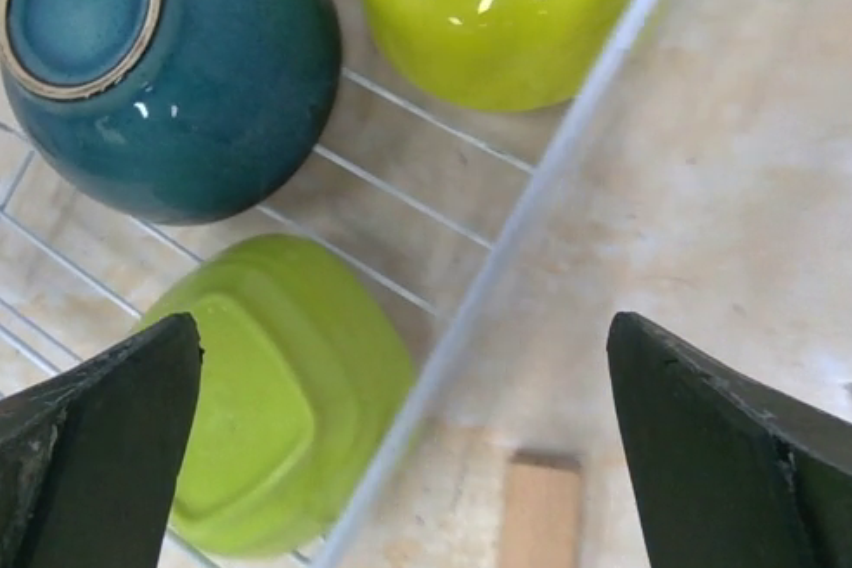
How far does the hand need to go straight ahead to be even with the teal bowl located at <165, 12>, in cm? A rough figure will do. Number only.
Answer:
11
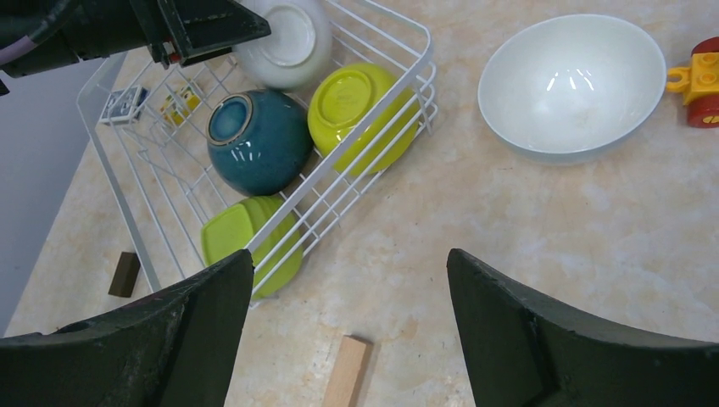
How far does the hand need to go straight ahead to be even with the white bowl located at <572, 80>, in cm? A rough figure will do. Number only.
Answer:
19
